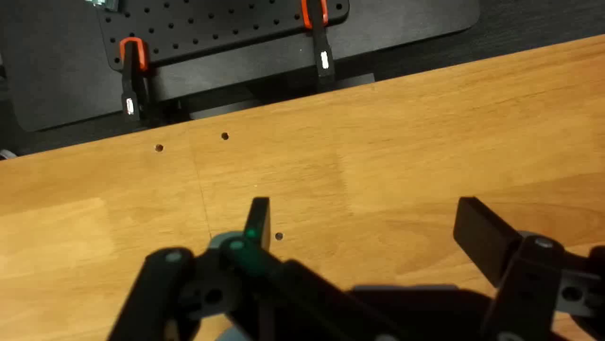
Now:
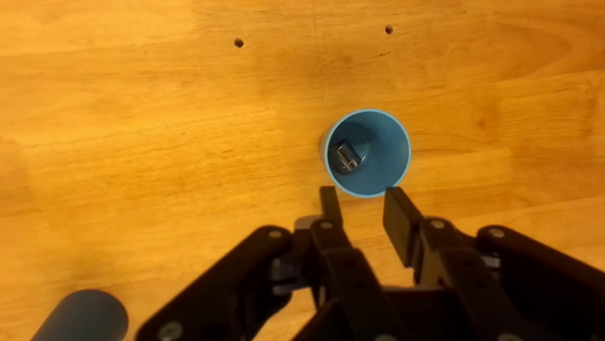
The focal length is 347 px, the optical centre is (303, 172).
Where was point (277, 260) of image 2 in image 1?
on the gripper
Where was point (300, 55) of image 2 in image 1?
hidden
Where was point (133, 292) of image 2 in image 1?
out of view
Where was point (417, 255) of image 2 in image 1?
on the gripper
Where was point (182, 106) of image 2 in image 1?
[107, 314]
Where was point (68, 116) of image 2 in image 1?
[23, 326]
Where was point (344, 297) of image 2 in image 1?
on the gripper
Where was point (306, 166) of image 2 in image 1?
out of view
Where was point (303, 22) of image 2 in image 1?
[201, 237]
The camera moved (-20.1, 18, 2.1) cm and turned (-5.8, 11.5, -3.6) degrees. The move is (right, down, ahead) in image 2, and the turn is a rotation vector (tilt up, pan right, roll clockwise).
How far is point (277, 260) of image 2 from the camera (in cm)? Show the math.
Same point in image 1: it moves with the camera, so can't triangulate
Depth ≈ 11.0 cm
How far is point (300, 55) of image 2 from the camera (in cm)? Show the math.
Same point in image 1: hidden, so can't triangulate
Depth ≈ 35.9 cm
